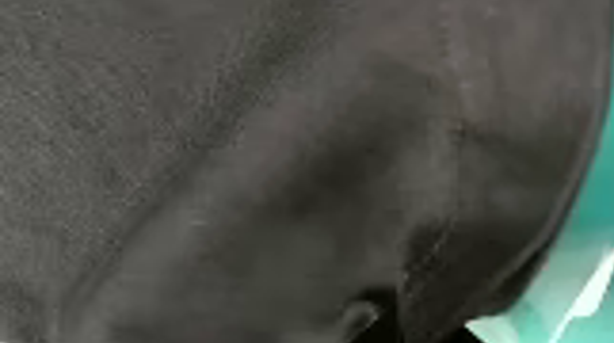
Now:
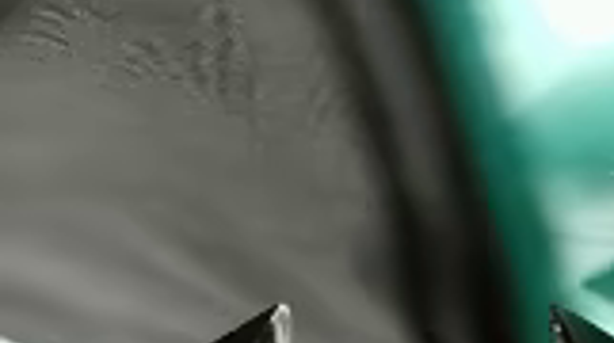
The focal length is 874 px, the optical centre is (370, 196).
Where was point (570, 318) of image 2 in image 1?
on the gripper
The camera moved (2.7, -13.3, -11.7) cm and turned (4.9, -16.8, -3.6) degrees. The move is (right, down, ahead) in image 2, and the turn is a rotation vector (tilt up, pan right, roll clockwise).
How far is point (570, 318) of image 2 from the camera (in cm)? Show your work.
Match in image 1: it moves with the camera, so can't triangulate
Depth: about 15.6 cm
